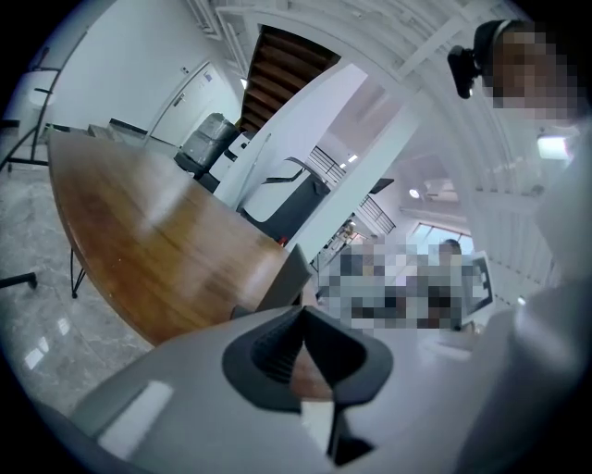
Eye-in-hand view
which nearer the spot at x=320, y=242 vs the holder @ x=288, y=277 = holder @ x=288, y=277
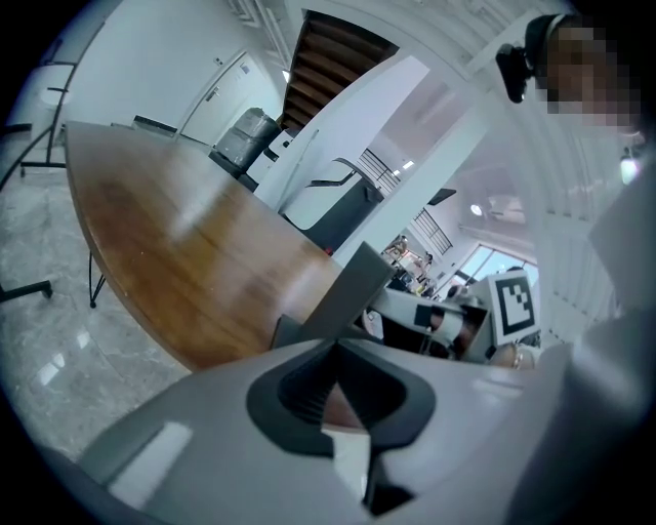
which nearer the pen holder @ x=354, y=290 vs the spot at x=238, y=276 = pen holder @ x=354, y=290
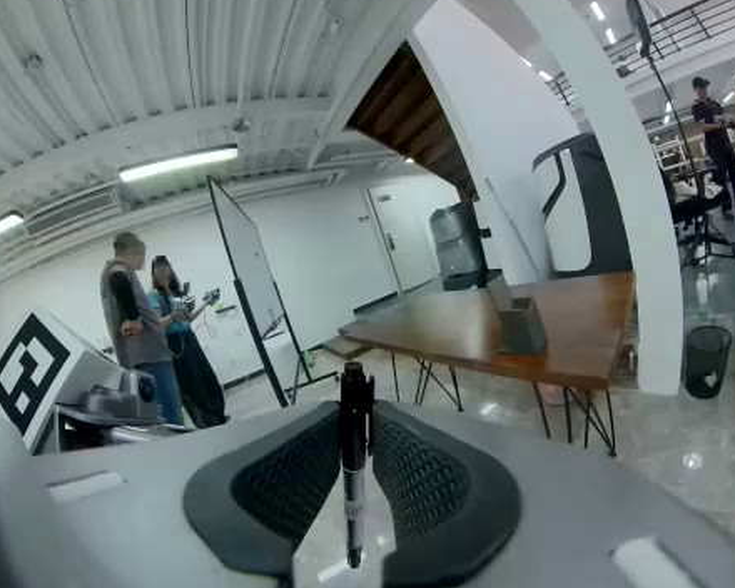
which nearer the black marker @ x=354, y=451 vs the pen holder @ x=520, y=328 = black marker
